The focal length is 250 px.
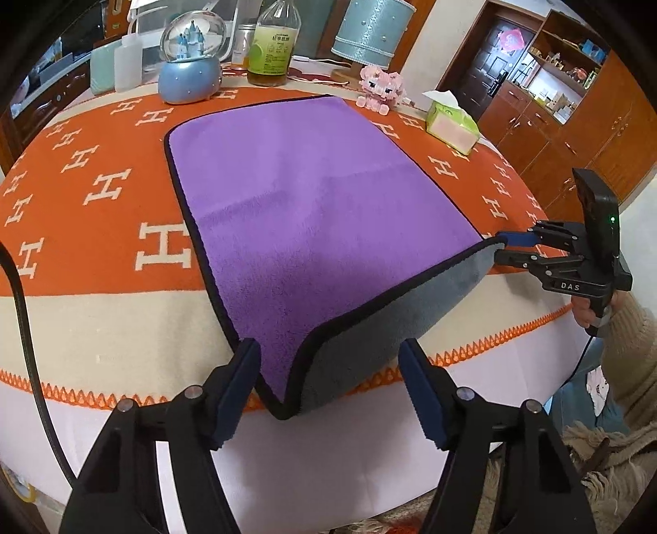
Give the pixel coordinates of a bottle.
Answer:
[274,43]

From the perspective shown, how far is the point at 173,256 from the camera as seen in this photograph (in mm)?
159

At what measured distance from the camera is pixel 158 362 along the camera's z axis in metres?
0.124

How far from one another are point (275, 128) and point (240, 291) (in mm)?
209

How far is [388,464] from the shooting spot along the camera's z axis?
131 mm

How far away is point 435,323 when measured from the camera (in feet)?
0.636

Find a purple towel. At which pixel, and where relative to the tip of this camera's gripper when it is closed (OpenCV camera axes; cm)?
[312,197], offset (-1.2, -10.6, 8.4)

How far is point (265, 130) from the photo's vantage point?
25.0cm

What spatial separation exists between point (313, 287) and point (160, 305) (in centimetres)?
10.7

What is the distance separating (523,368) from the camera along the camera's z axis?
0.199 meters

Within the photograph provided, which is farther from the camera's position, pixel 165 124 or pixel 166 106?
pixel 166 106

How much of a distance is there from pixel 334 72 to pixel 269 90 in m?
0.212

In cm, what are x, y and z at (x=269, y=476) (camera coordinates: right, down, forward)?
(-3.3, 11.5, 11.1)

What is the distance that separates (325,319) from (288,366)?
0.040 m

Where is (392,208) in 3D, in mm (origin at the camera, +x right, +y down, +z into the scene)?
(66, -70, 240)

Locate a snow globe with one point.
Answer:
[191, 58]

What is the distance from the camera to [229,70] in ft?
1.190

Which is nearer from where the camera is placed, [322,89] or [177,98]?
[177,98]

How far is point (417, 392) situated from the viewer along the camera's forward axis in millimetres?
86

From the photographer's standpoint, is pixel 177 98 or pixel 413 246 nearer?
pixel 413 246
